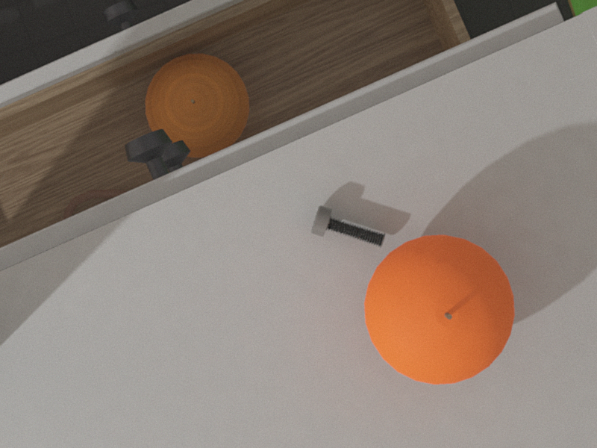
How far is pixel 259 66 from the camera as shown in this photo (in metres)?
1.04

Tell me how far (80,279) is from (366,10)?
45.3 cm

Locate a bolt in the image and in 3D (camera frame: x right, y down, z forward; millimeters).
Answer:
[343,228], at (23, 2, 656)

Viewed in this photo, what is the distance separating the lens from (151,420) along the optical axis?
66.7cm

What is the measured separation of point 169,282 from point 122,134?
1.287 ft

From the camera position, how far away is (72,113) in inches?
40.83

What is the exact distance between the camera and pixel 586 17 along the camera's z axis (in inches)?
26.13

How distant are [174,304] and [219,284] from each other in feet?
0.08

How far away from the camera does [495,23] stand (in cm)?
105.3

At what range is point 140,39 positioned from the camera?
93.0 cm

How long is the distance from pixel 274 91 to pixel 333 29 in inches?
2.71

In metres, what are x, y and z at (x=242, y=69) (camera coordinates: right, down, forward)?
(-0.045, -0.124, 1.037)

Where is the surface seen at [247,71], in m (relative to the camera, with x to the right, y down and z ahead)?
(-0.041, -0.123, 1.037)

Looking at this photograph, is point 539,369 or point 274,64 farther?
point 274,64

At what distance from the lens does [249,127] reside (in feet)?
3.40

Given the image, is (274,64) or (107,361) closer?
(107,361)

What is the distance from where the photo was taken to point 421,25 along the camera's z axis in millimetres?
1036

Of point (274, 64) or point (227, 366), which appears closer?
point (227, 366)
